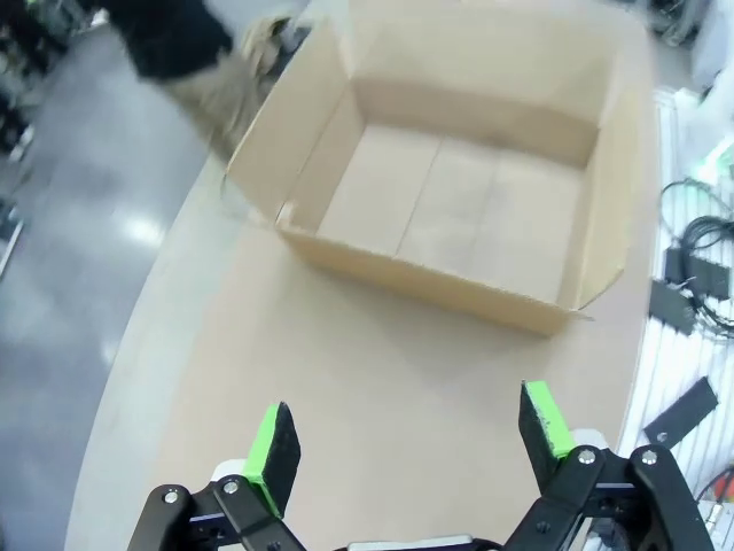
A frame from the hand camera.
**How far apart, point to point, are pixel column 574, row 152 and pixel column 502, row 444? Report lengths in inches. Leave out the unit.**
15.7

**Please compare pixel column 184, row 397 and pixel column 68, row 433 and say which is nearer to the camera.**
pixel column 184, row 397

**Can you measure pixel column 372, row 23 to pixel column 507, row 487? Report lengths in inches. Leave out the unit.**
23.5

